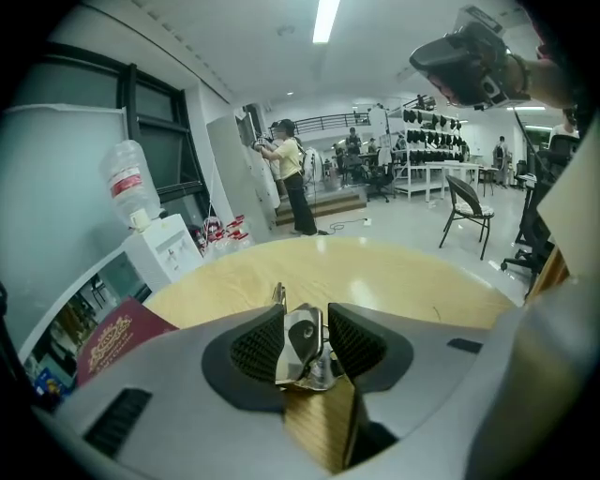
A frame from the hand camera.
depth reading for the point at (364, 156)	10.2 feet
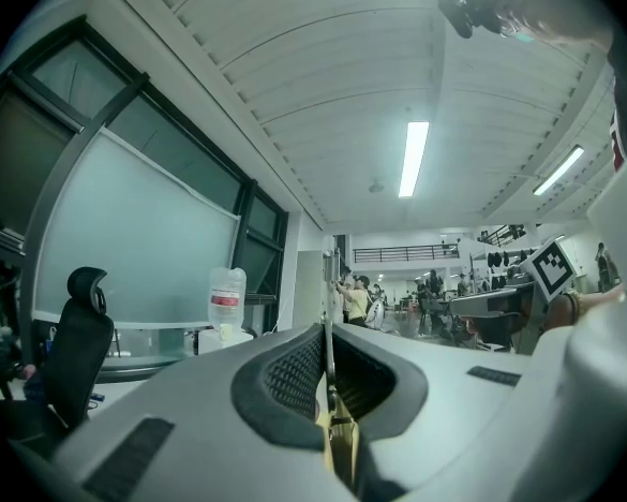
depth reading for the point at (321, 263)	7.6 feet
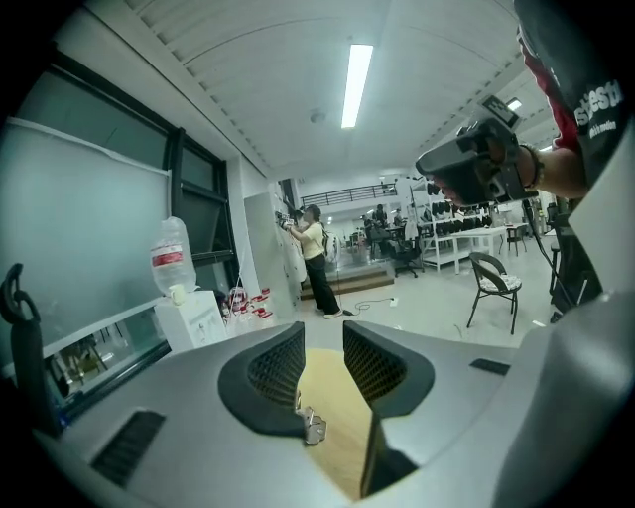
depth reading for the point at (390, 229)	11.8 feet
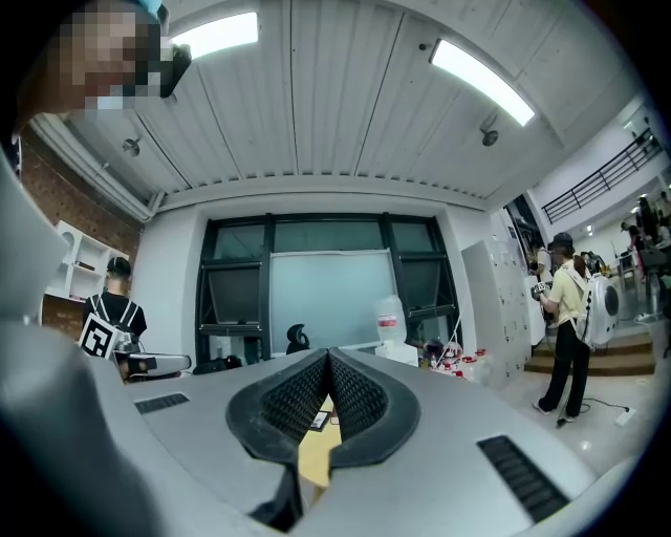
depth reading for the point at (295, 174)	5.8 feet
